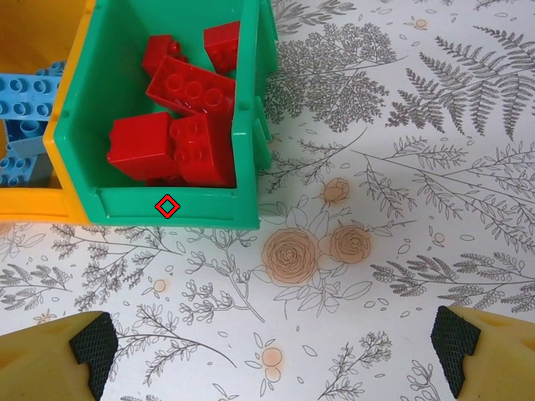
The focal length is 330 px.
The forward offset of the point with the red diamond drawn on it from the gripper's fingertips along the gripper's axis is 4.7 inches.
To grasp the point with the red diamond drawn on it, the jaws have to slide left.
